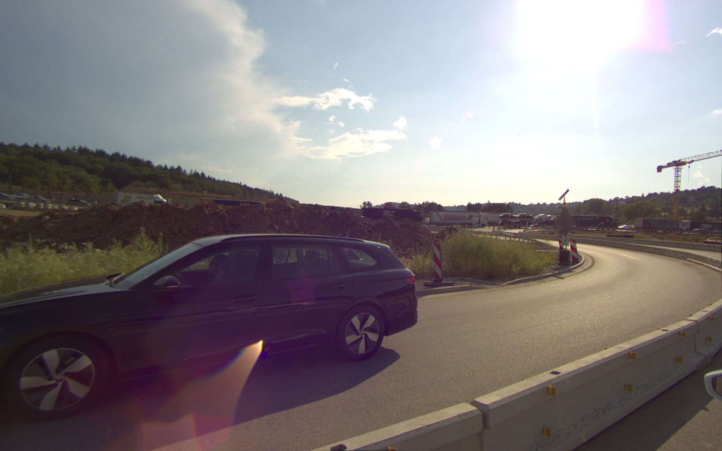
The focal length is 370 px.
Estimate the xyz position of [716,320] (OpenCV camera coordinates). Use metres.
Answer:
(5.37, 1.35, 5.64)

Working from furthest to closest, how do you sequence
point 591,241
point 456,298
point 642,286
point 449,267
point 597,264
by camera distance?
point 591,241, point 597,264, point 449,267, point 642,286, point 456,298

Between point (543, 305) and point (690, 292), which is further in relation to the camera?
point (690, 292)

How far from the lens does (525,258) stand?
13119 mm

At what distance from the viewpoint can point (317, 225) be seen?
741 inches

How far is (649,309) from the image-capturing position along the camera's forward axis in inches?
294

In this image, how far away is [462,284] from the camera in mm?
10405

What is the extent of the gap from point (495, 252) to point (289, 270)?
398 inches

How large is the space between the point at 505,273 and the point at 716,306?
23.9ft

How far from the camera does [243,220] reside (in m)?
17.7

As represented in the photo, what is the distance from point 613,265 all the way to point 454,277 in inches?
379

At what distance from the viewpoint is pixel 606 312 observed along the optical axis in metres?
7.19

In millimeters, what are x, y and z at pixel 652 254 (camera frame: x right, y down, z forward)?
(18470, 1612, 23703)

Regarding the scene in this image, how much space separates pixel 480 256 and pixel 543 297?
4.34 m

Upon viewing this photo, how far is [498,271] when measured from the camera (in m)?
13.7

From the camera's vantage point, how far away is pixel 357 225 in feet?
61.6

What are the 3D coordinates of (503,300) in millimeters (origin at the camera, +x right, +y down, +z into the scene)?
(3112, 1535, 8230)

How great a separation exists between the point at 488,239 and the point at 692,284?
5868 millimetres

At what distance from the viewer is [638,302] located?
818 centimetres

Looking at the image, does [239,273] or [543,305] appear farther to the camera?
[543,305]

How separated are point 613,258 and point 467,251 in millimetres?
12419

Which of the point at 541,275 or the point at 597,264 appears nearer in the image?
the point at 541,275

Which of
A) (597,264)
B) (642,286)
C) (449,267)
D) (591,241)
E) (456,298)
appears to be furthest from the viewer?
(591,241)
